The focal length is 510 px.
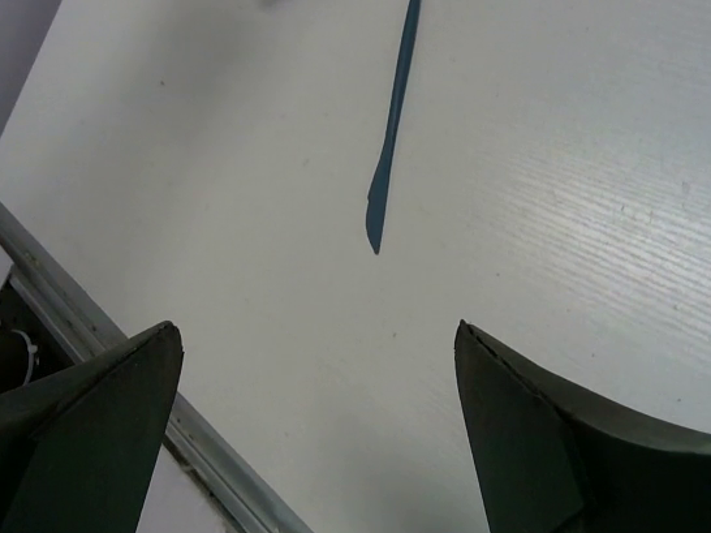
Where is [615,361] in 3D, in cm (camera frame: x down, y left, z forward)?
(4.8, -13.0, 25.7)

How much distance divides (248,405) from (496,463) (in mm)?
277

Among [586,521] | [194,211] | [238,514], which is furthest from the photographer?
[194,211]

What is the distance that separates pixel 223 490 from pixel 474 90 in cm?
32.1

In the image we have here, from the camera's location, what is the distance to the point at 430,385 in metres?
0.299

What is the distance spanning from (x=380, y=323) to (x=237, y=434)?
137 millimetres

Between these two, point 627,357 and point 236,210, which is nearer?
point 627,357

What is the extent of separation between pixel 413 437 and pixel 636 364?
12.5 cm

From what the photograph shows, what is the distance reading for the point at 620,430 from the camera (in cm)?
7.5

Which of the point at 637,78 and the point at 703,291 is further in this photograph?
the point at 637,78

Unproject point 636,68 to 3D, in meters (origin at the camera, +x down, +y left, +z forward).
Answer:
(-0.106, -0.150, 0.279)

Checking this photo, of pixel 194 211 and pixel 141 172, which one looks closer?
pixel 194 211

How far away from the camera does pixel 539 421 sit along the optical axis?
8.8cm

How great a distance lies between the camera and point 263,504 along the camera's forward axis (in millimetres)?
342

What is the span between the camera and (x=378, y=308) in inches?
12.77

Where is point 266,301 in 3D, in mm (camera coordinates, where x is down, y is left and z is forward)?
(26, 65, 369)

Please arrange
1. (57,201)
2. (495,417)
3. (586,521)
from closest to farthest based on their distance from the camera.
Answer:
1. (586,521)
2. (495,417)
3. (57,201)

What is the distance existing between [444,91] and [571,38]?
7.7 cm

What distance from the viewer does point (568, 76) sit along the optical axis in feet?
0.968

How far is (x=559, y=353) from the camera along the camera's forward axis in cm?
27.0

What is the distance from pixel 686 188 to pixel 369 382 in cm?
20.1

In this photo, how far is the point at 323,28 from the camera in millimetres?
390

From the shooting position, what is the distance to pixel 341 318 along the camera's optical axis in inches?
13.23
